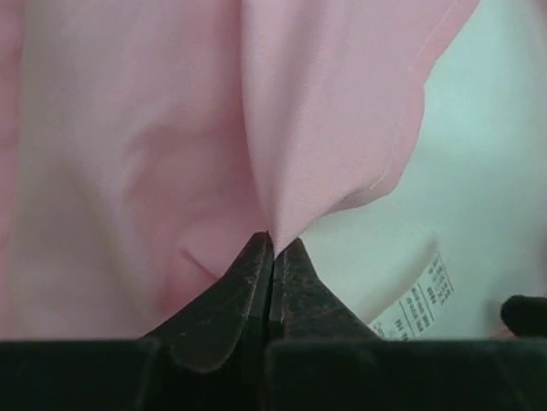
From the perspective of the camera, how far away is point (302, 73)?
144mm

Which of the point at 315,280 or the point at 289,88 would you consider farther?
the point at 289,88

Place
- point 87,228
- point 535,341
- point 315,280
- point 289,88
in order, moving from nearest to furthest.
point 535,341 < point 315,280 < point 289,88 < point 87,228

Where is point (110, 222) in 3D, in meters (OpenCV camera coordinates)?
(-0.050, 0.005, 0.168)

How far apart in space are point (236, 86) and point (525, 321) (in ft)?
0.442

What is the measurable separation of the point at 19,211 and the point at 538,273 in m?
0.207

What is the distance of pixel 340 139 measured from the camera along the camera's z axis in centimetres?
14.4

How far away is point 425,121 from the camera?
18.3 cm

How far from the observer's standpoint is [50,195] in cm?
18.5

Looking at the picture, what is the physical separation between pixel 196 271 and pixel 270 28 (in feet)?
0.240

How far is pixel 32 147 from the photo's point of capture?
0.619 feet

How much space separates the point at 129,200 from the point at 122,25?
55 millimetres

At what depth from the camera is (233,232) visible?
16.0 cm

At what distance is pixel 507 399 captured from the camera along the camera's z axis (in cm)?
3.1

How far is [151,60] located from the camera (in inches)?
6.47

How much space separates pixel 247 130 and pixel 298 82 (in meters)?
0.019

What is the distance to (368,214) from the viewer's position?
0.182 m

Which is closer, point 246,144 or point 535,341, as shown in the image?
point 535,341

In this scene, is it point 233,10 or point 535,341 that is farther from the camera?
point 233,10

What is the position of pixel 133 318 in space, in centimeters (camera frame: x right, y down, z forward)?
(-4.5, 3.7, 17.7)

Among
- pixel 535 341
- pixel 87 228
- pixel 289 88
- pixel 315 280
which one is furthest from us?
pixel 87 228

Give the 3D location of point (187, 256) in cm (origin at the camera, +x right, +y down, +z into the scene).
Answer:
(-2.6, 1.5, 16.2)

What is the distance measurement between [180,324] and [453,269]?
0.141 metres
